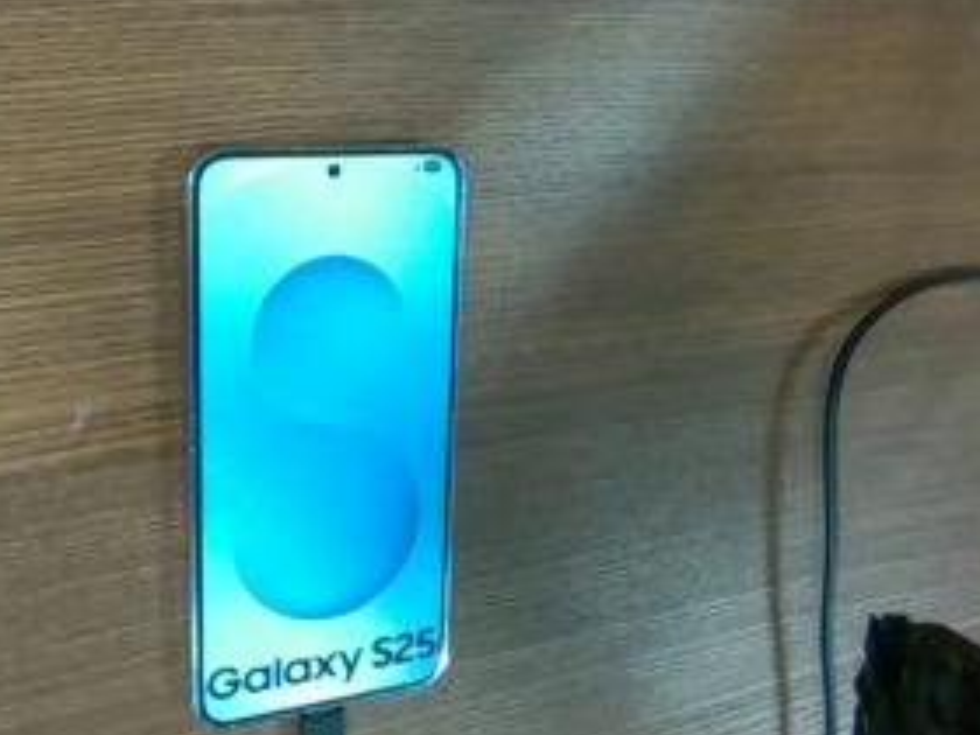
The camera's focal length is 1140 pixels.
Question: how long is the phone near [327, 229]
[cm] Just the number.
Answer: 14.2

